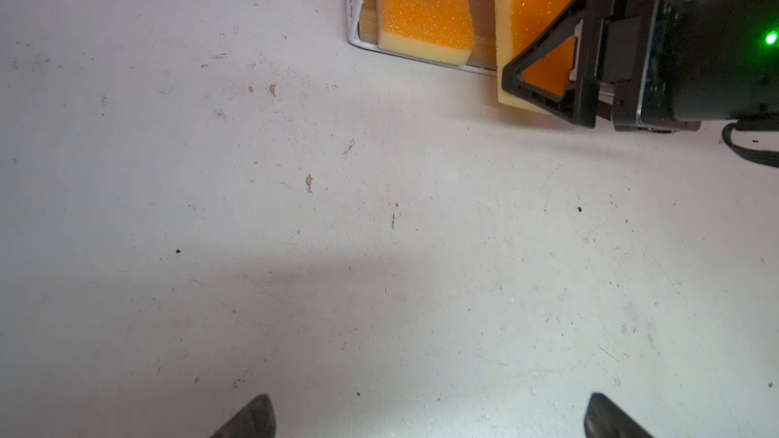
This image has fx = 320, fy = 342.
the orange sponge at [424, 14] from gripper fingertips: 9.3 in.
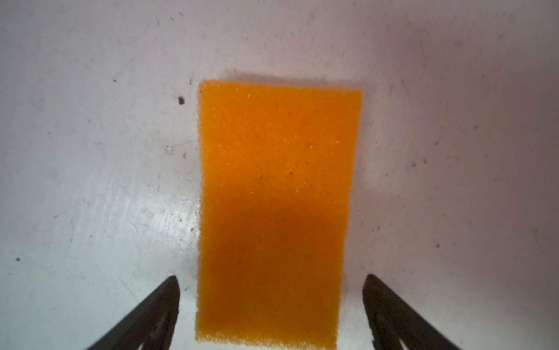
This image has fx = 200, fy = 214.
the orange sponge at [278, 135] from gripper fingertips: 2.6 in.
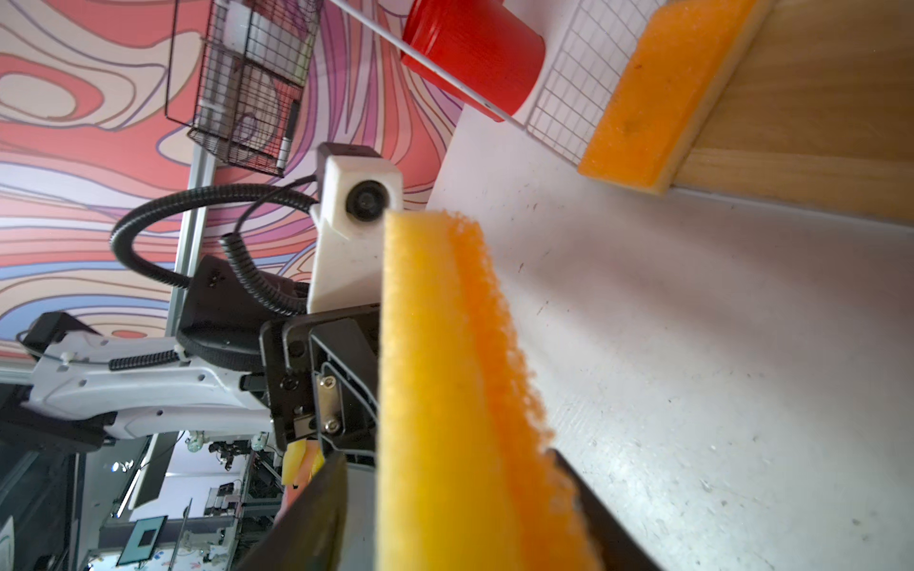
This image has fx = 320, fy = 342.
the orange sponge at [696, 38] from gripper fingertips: 11.0 in.
